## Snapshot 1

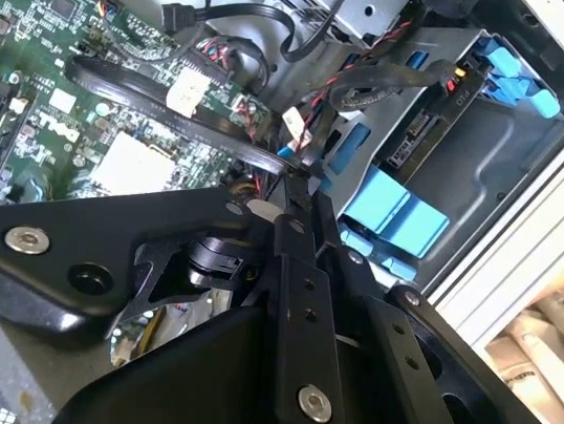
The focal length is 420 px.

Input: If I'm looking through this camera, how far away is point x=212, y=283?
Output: 0.106 meters
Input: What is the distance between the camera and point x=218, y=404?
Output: 0.064 meters
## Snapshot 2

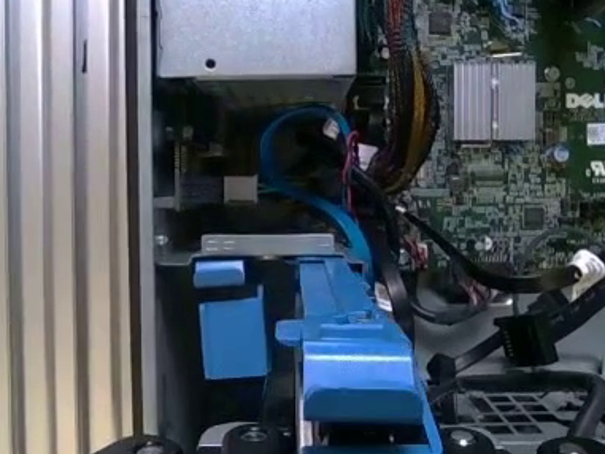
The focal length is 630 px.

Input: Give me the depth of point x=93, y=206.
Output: 0.359 meters
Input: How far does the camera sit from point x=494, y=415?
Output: 0.301 meters
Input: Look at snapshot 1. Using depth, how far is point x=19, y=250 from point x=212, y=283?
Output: 0.048 meters
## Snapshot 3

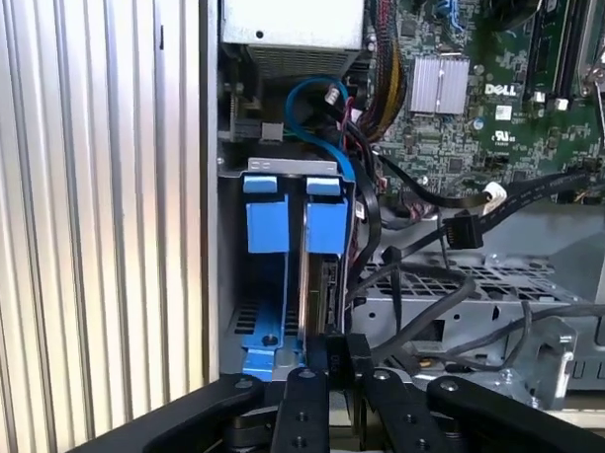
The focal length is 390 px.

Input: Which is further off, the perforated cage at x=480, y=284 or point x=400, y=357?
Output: the perforated cage at x=480, y=284
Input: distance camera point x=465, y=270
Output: 0.344 meters
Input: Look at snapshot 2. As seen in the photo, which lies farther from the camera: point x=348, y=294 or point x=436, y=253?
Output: point x=436, y=253
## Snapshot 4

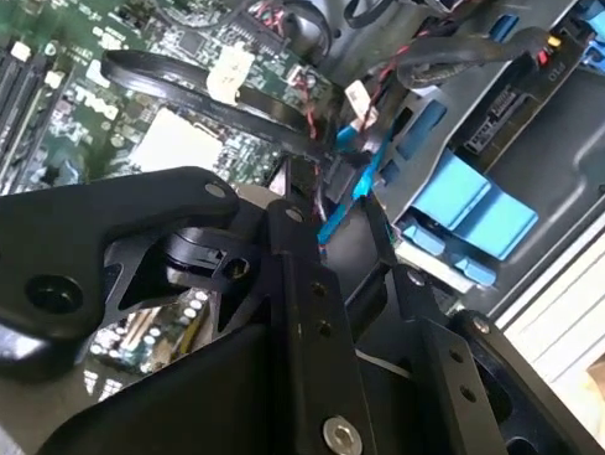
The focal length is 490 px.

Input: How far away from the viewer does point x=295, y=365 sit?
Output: 0.072 meters
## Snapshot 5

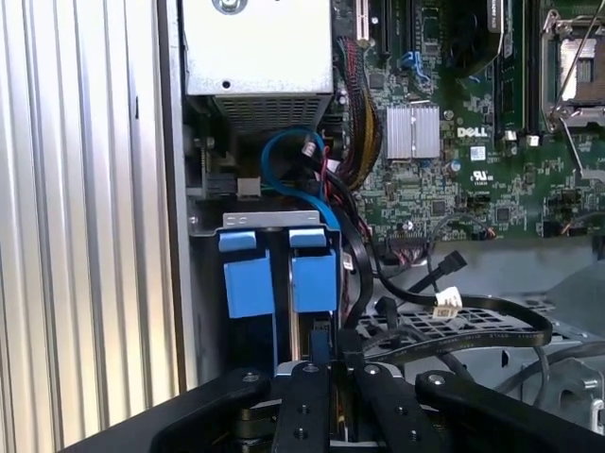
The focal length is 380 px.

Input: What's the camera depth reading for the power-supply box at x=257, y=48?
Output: 0.156 meters
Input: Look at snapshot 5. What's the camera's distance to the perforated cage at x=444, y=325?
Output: 0.283 meters
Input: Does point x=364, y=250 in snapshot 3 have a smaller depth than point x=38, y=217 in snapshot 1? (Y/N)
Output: N
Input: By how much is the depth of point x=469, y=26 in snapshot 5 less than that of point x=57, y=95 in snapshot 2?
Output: 0.099 meters
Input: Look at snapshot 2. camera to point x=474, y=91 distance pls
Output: 0.330 meters
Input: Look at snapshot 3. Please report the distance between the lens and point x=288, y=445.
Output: 0.078 meters
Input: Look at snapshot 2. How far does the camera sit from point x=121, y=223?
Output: 0.360 meters
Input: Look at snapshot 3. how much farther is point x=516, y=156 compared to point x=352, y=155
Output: 0.072 meters
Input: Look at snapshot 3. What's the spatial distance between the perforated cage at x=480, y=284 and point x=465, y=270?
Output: 0.038 meters
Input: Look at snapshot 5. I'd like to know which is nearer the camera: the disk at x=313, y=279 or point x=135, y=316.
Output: the disk at x=313, y=279
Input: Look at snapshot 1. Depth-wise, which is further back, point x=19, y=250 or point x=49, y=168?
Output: point x=49, y=168
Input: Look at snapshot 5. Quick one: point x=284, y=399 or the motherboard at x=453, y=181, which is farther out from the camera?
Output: the motherboard at x=453, y=181
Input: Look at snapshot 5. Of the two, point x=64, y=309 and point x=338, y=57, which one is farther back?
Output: point x=64, y=309
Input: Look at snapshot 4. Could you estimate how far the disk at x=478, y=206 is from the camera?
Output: 0.213 meters
